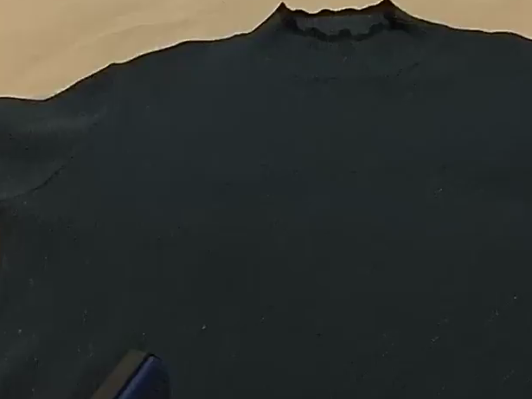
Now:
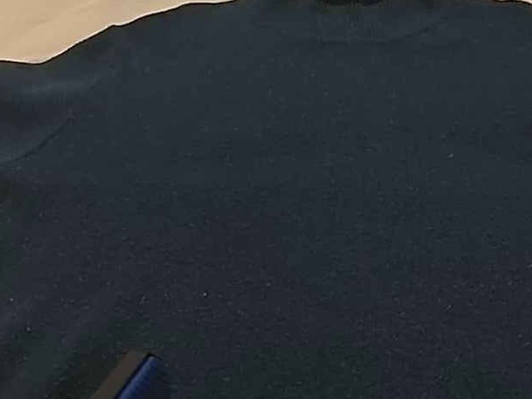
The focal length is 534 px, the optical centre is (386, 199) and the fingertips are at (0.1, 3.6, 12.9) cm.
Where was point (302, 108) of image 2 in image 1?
[298, 147]
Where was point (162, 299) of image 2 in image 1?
[164, 330]
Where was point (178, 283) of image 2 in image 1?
[180, 315]
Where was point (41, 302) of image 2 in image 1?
[48, 335]
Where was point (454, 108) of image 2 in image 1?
[445, 145]
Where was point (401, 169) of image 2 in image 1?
[394, 206]
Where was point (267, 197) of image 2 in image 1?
[267, 235]
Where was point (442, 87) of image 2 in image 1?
[433, 124]
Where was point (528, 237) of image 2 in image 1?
[515, 271]
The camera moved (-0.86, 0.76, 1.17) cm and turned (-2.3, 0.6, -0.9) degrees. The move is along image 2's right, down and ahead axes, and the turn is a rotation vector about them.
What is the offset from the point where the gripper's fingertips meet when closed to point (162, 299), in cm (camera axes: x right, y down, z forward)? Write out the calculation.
Same point in image 1: (164, 330)
Lens distortion: too large to triangulate
Depth by eye ≈ 24.5 cm
Right of the camera ≈ -11.2 cm
Down from the camera ≈ 4.9 cm
Offset = (right, down, depth) − fingertips = (-11.2, 4.9, 24.5) − (0.1, 3.6, 12.9) = (-11.3, 1.3, 11.6) cm
Would closing now pinch that exact spot? no
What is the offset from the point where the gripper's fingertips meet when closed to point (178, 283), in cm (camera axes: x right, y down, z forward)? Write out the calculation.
Same point in image 1: (180, 315)
Lens distortion: too large to triangulate
Depth by eye ≈ 25.0 cm
Right of the camera ≈ -10.4 cm
Down from the camera ≈ 4.2 cm
Offset = (right, down, depth) − fingertips = (-10.4, 4.2, 25.0) − (0.1, 3.6, 12.9) = (-10.5, 0.6, 12.1) cm
Would closing now pinch that exact spot? no
